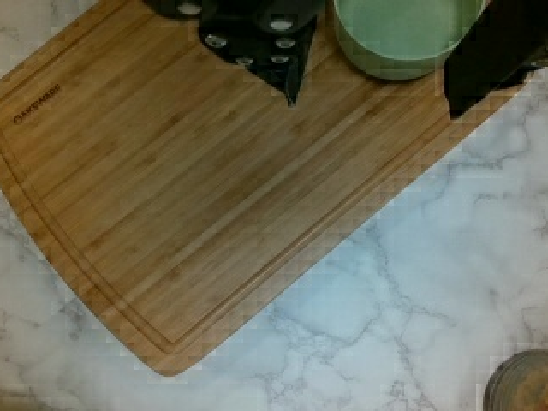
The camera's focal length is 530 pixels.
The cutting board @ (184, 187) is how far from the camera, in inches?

It's 17.4 inches away.

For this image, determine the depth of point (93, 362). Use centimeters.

It's roughly 43.2 centimeters from the lens.

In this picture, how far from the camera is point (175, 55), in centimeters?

It's roughly 46.2 centimeters from the lens.

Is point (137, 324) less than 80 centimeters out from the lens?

yes

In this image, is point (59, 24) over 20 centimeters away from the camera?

yes

